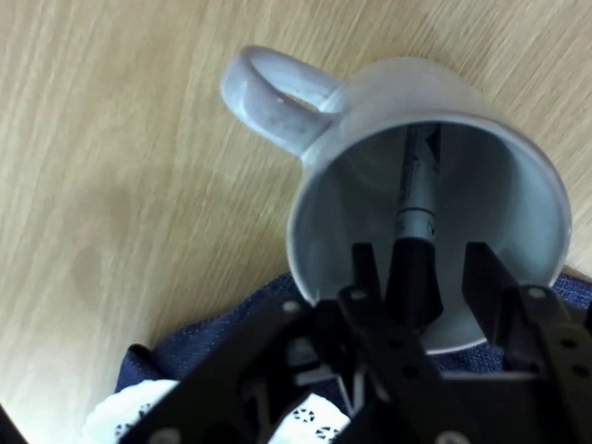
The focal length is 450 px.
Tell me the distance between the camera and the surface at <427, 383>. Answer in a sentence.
Looking through the camera, the surface at <427, 383> is about 83 mm away.
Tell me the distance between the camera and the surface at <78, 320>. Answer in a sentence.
Looking through the camera, the surface at <78, 320> is about 344 mm away.
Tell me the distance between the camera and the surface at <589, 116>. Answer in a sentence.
Looking through the camera, the surface at <589, 116> is about 231 mm away.
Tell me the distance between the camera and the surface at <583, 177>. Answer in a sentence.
Looking through the camera, the surface at <583, 177> is about 248 mm away.
